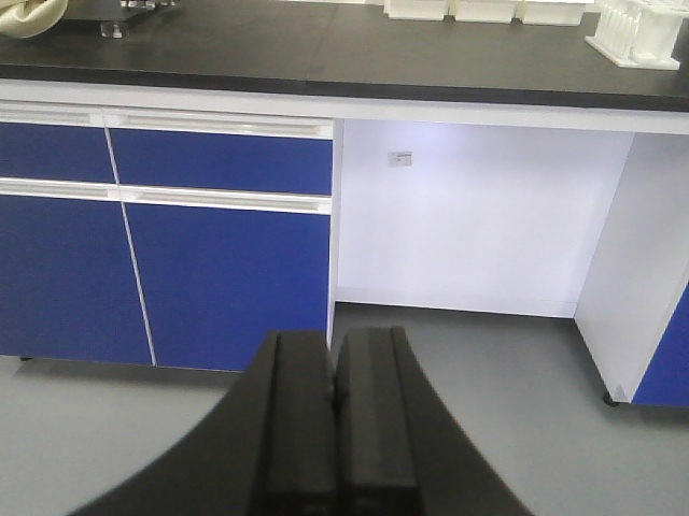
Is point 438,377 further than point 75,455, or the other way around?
point 438,377

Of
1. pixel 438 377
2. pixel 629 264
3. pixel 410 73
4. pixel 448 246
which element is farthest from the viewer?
pixel 448 246

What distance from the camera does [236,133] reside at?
908 millimetres

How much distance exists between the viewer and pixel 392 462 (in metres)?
0.074

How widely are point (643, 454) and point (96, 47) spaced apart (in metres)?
1.334

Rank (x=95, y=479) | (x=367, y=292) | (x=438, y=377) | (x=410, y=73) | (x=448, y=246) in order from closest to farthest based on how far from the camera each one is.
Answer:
(x=410, y=73) < (x=95, y=479) < (x=438, y=377) < (x=448, y=246) < (x=367, y=292)

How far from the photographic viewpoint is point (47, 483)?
1044 mm

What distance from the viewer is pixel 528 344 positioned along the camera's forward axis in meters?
1.366

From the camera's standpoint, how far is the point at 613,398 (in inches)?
46.51

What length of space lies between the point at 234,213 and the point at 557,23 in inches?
34.39

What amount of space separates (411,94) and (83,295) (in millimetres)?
782

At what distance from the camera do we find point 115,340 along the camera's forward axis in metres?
1.171

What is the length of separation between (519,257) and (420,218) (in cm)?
27.8

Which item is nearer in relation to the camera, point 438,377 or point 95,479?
point 95,479

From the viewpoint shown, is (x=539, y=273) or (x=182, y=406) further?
(x=539, y=273)

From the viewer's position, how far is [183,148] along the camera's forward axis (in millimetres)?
929

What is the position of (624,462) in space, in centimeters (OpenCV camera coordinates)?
(59.3, 46.6, 108.8)

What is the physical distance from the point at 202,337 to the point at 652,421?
3.288 feet

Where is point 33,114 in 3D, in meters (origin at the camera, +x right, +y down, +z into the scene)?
(-0.510, -0.204, 0.914)

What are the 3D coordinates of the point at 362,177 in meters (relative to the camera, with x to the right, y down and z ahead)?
(0.072, -0.138, 1.297)

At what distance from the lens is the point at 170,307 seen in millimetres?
1115

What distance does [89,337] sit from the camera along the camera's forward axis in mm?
1173

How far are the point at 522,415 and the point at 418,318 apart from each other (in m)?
0.363
